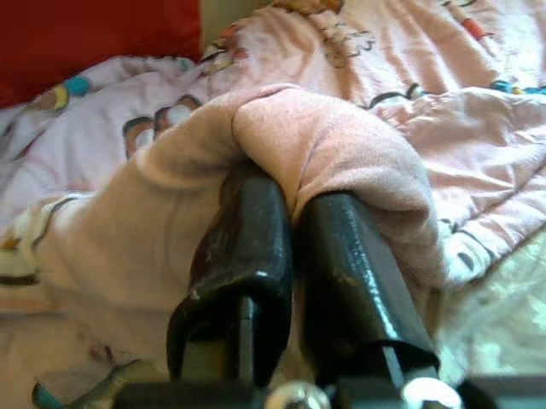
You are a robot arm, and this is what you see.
**Question:** Tell me whether the surface at (246, 28) is closer to the camera than the surface at (203, 356).
**Answer:** No

**Question:** I want to know how far the blanket at pixel (340, 145) is from the camera. Give it in centimeters. Reply in plain English.
**Answer:** It's about 7.3 centimetres away.

**Question:** What is the depth value of the surface at (531, 18)? Give it in centimeters. Reply in plain English.
**Answer:** Approximately 64.4 centimetres.

**Question:** What is the true 3D distance from the blanket at pixel (340, 145) to the surface at (531, 18)? Give it in centimeters. Reply in plain English.
**Answer:** roughly 82.5 centimetres

